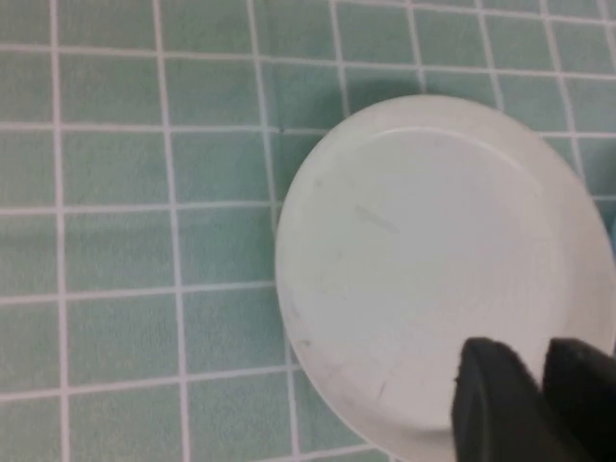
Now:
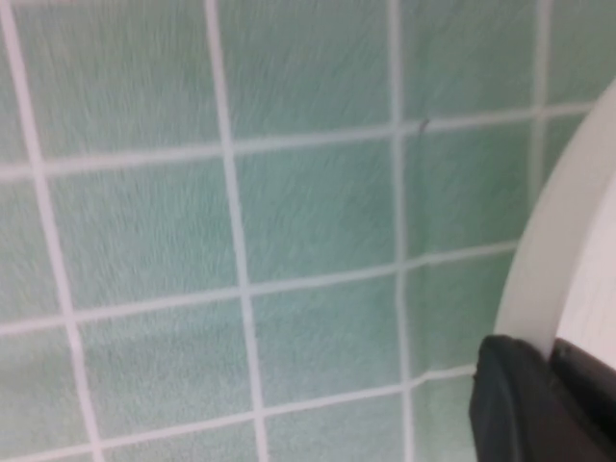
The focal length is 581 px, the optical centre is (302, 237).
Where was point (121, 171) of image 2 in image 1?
[104, 131]
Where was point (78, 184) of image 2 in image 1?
[74, 135]
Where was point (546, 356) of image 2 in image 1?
on the gripper
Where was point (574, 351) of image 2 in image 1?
on the gripper
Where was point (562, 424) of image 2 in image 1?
on the gripper
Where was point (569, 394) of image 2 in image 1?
on the gripper
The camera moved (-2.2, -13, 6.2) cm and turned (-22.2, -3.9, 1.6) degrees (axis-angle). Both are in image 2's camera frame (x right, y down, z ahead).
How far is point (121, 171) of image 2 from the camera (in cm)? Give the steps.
Same point in image 1: (104, 131)
Lens distortion: small
With the camera's turn undone = (104, 131) rotated by (22.2, 3.9, -1.6) degrees = (113, -121)
Shift in y = -121 - 171 = -292 px
Pixels from centre = -121 - 237 = -358 px
Depth = (focal length * move down - pixels from centre * move ahead) / shift = (581 * (-13) - (-358) * 6.2) / (-292) = (-7553 - (-2219.6)) / (-292) = -5333.4 / (-292) = 18.3 cm
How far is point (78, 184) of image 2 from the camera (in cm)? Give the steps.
Same point in image 1: (74, 135)
Lens distortion: small
With the camera's turn undone = (74, 135) rotated by (22.2, 3.9, -1.6) degrees = (81, -114)
Shift in y = -114 - 184 = -298 px
Pixels from centre = -114 - 237 = -351 px
Depth = (focal length * move down - pixels from centre * move ahead) / shift = (581 * (-13) - (-351) * 6.2) / (-298) = (-7553 - (-2176.2)) / (-298) = -5376.8 / (-298) = 18.0 cm
